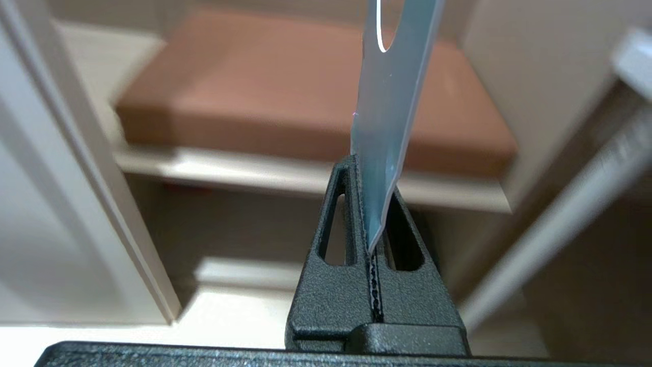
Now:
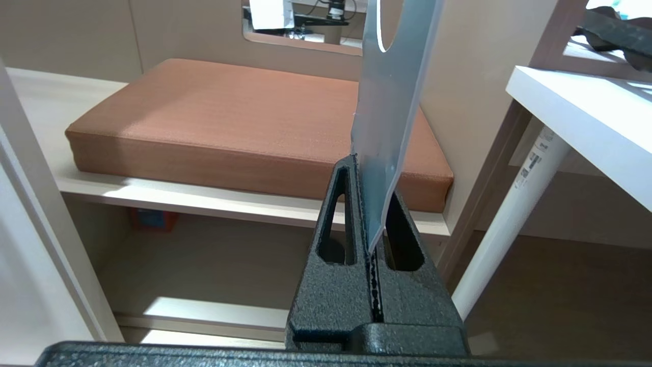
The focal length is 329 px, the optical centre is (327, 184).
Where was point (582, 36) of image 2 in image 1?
out of view
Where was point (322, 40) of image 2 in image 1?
out of view
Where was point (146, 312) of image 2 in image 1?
[194, 271]
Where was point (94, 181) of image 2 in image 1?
[146, 152]
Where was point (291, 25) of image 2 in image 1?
out of view
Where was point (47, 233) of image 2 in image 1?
[115, 215]
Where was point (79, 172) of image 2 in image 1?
[128, 143]
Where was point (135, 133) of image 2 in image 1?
[187, 105]
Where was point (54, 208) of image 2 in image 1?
[118, 188]
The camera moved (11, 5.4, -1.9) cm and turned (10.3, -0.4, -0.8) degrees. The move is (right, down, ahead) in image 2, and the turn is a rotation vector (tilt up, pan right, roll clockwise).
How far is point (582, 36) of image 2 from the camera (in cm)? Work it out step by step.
Same point in image 1: out of view, so can't triangulate
Depth ≈ 49.5 cm
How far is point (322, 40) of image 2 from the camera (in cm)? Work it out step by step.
Same point in image 1: out of view, so can't triangulate
Depth ≈ 89.0 cm
